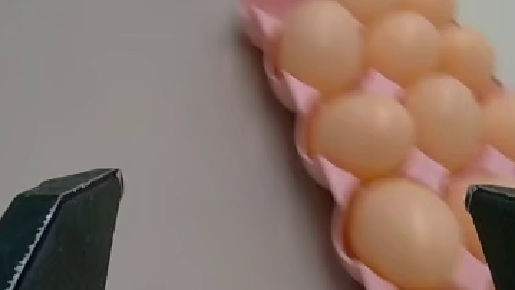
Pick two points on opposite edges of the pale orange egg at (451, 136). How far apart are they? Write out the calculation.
Actual span ~ 4.3 cm
Edge pixels: (433, 77), (461, 169)
Span in the image = sqrt((461 - 433)**2 + (169 - 77)**2) = 96 px
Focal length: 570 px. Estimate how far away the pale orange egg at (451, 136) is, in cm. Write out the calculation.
Depth = focal length * actual span / span in the image = 570 * 4.3 / 96 = 25.5 cm
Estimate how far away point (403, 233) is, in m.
0.198
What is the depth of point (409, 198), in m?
0.207
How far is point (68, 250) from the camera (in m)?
0.074
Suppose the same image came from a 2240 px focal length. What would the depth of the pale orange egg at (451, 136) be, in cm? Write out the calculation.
Depth = focal length * actual span / span in the image = 2240 * 4.3 / 96 = 100.3 cm
